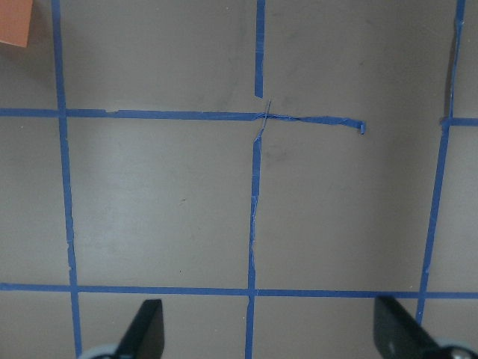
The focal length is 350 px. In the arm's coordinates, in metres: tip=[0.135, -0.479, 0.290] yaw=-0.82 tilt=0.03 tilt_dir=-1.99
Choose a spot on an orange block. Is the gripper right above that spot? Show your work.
Orange block: at (16, 11)
Going straight down, the gripper lands at: (249, 196)
Error right in the image ≈ -0.257 m
Error up in the image ≈ 0.220 m
Image right, in the arm's axes = (cos(yaw), sin(yaw)) = (cos(-0.82), sin(-0.82)) = (0.682, -0.731)
Image up, in the arm's axes = (-sin(yaw), cos(yaw)) = (0.731, 0.682)
Move = error right · image right + error up · image up = -0.257 · (0.682, -0.731) + 0.220 · (0.731, 0.682) = (-0.014, 0.338) m
Target = tip + move = (0.135, -0.479) + (-0.014, 0.338) = (0.121, -0.141) m
Length of the move = √((-0.014)² + 0.338²) = 0.338 m
Lined up (within 0.02 m)? 0.338 ≥ 0.02, so no
